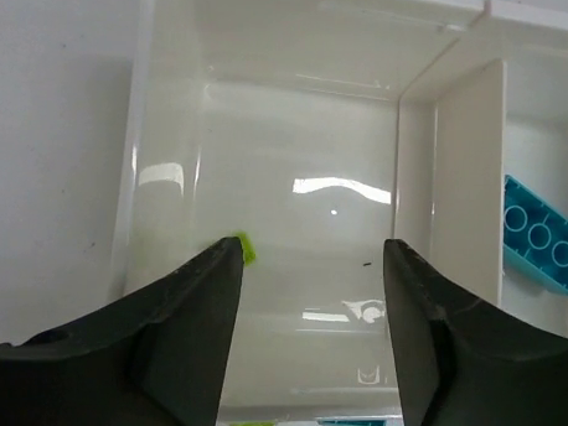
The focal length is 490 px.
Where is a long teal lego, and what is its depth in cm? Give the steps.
Location: (546, 245)
Edge pixels: (516, 267), (557, 213)
Size in the image = √((557 − 516)² + (267 − 213)²) = 68 px
Physical size ≈ 3.4 cm
Distance from the camera = focal length × physical size / size in the image = 490 × 3.4 / 68 = 24.5 cm
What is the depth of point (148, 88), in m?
0.145
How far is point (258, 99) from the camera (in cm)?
24.0
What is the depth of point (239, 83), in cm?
23.8
